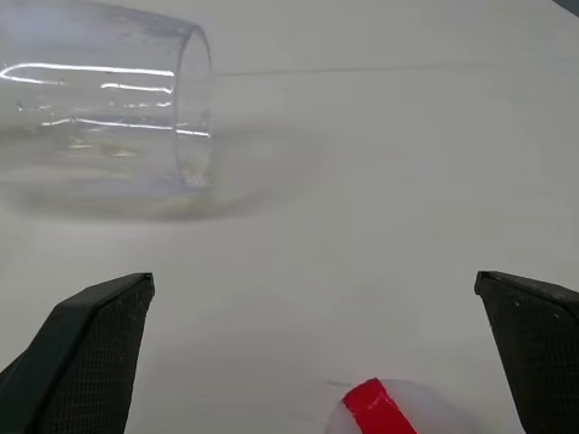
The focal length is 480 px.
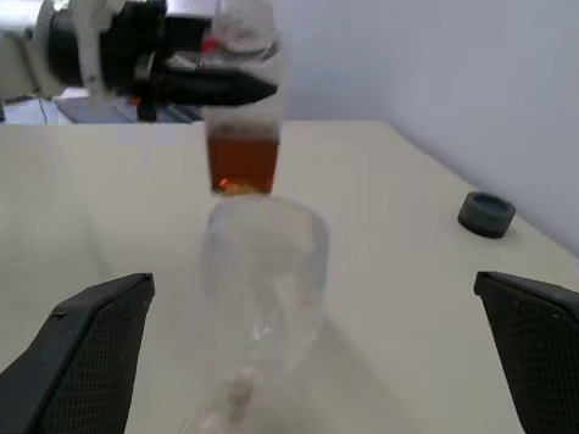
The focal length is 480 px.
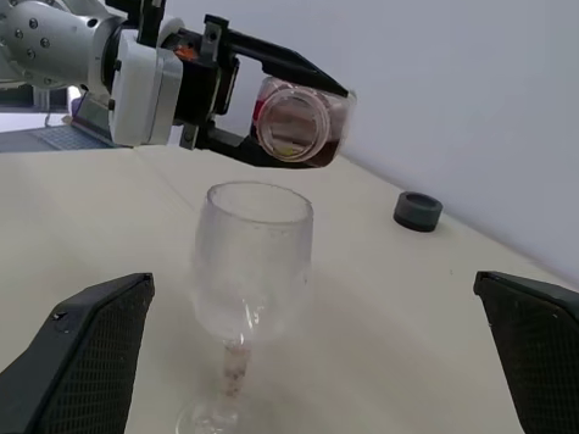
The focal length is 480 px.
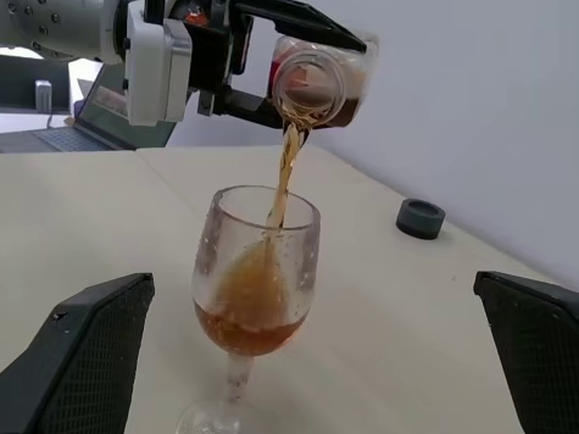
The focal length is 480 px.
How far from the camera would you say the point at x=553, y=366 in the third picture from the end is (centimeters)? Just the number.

7.8

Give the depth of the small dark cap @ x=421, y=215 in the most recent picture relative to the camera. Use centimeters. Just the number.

68.0

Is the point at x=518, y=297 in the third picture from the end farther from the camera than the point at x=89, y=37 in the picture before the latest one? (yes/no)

No.

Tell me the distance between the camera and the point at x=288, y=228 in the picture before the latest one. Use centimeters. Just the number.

25.2

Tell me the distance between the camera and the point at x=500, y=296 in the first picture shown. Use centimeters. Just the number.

9.5

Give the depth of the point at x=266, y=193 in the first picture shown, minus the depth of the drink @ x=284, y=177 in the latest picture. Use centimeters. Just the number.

-7.5

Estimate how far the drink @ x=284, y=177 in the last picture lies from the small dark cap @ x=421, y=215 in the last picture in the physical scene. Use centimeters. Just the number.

44.0

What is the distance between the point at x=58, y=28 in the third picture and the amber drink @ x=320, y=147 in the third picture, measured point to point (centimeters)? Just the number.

17.5

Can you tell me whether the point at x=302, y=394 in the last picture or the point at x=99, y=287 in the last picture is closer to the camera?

point at x=99, y=287 in the last picture

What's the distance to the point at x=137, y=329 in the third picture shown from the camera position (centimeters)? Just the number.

9.2

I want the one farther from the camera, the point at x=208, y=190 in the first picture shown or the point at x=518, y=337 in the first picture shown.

point at x=208, y=190 in the first picture shown

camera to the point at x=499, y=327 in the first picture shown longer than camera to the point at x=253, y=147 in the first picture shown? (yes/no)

No.

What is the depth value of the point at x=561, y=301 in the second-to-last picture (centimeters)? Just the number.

7.9

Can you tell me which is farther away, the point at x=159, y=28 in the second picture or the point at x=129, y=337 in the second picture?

point at x=159, y=28 in the second picture

